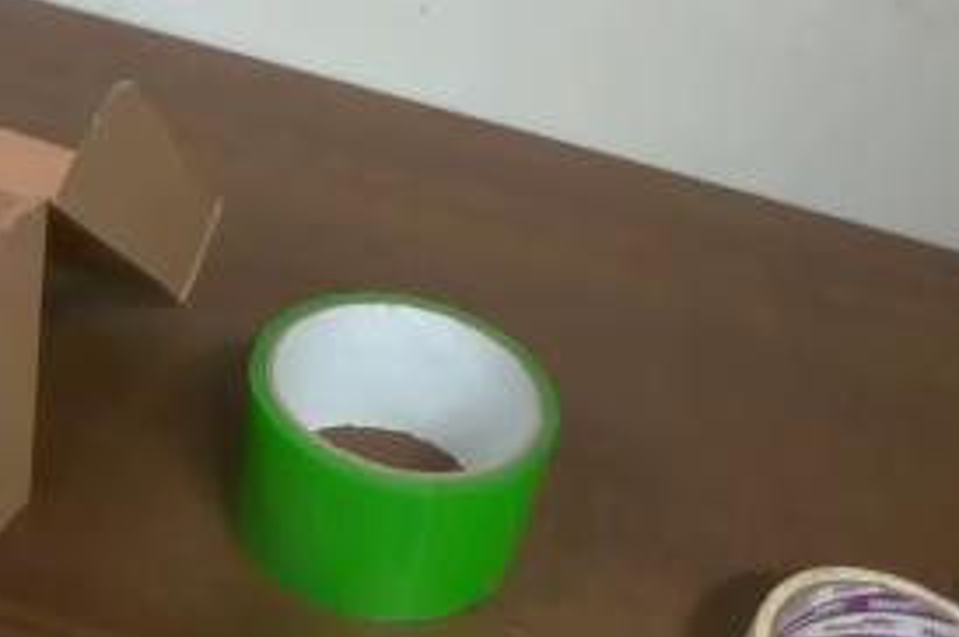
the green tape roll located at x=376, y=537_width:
7.7 cm
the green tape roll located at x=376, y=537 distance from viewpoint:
29.5 cm
